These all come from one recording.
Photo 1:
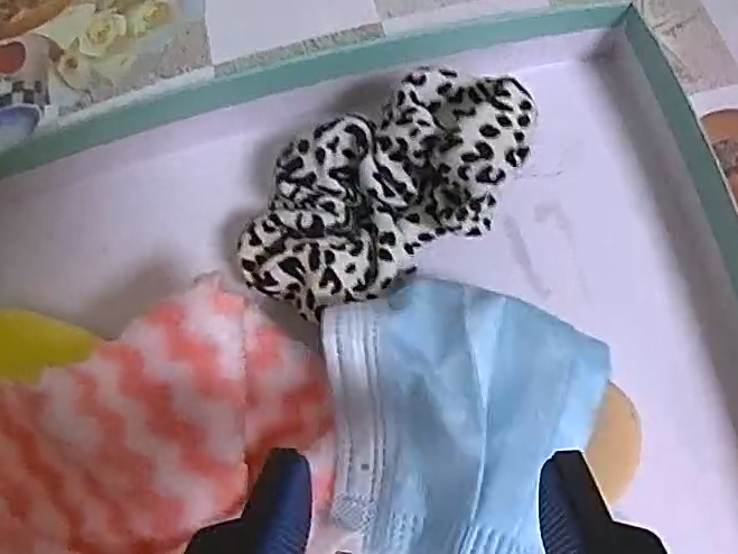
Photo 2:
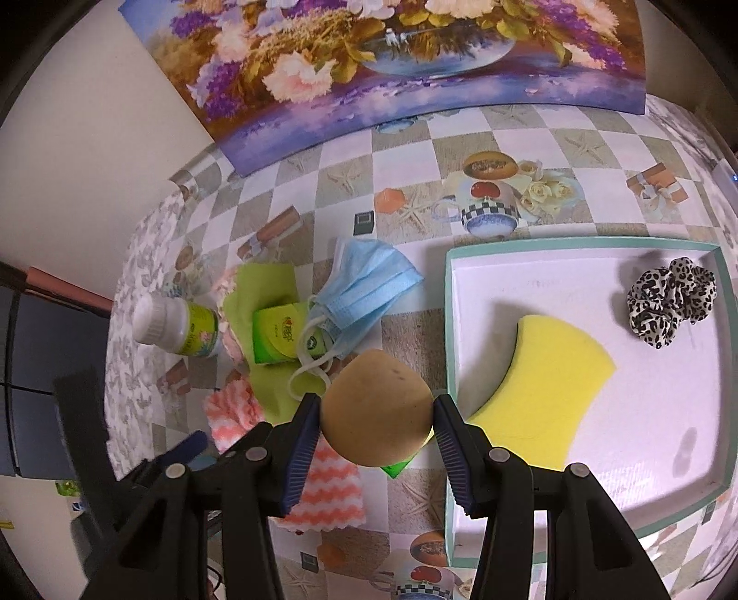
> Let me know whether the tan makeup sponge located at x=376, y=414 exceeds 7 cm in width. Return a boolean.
false
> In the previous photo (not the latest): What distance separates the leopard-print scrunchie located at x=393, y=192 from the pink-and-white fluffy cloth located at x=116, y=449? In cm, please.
10.4
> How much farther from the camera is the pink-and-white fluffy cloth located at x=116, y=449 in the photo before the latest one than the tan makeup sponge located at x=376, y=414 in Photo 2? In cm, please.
5.0
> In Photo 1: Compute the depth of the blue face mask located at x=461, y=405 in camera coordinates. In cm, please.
17.4
